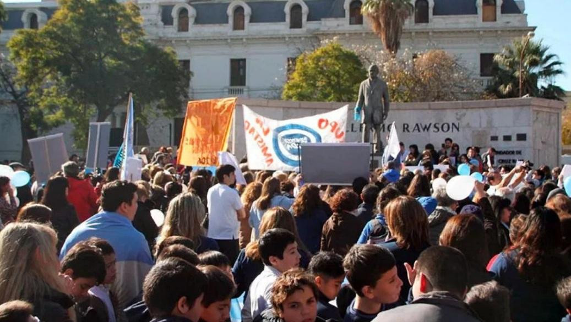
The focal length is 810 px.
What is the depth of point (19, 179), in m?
9.727
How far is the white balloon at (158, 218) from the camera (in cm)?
744.1
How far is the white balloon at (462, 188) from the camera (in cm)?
706.6
